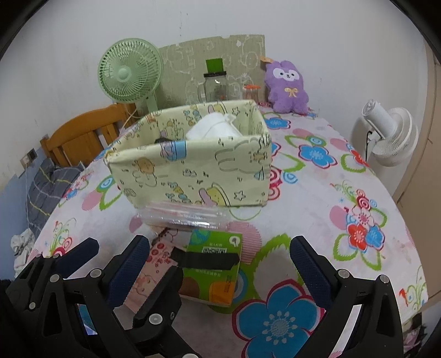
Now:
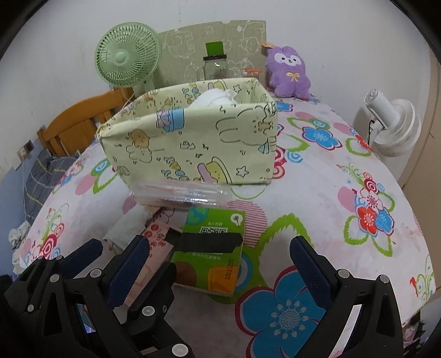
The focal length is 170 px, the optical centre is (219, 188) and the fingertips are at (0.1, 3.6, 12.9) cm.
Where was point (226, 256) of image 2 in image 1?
[225, 273]
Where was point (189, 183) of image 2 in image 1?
[191, 206]
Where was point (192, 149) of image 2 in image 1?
[193, 176]
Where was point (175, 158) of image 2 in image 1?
[178, 184]
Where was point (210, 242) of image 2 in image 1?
[211, 260]
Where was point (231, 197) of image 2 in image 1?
[229, 219]
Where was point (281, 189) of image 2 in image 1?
[276, 211]
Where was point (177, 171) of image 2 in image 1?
[180, 194]
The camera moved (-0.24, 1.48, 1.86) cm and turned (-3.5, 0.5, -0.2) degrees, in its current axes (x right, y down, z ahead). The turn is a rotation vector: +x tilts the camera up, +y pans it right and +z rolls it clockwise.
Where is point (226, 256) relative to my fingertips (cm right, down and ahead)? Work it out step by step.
In image 1: (225, 273)
Lens distortion: small
With the camera's turn undone = (225, 273) rotated by (3.5, -0.5, 0.2) degrees = (223, 260)
Shift in y = 260 - 256 = 4 px, too small to triangulate
Estimated depth ≈ 12.0 cm
Right of the camera ≈ 0.5 cm
Down from the camera ≈ 5.1 cm
From the fingertips = (right, down, depth) - fingertips = (0.5, 5.1, 12.0) - (0.1, 3.6, 12.9) = (0.4, 1.5, -0.9) cm
Is that point where the fingertips would close? maybe
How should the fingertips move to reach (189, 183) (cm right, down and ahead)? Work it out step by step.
In image 1: (191, 206)
Lens distortion: too large to triangulate
Estimated depth ≈ 17.7 cm
Right of the camera = (x - centre x) × depth / focal length = (189 - 219) × 17.7 / 170 = -3.1 cm
Down from the camera = (y - centre y) × depth / focal length = (183 - 188) × 17.7 / 170 = -0.5 cm
From the fingertips = (right, down, depth) - fingertips = (-3.1, -0.5, 17.7) - (0.1, 3.6, 12.9) = (-3.2, -4.1, 4.8) cm
Is that point where the fingertips would close? no
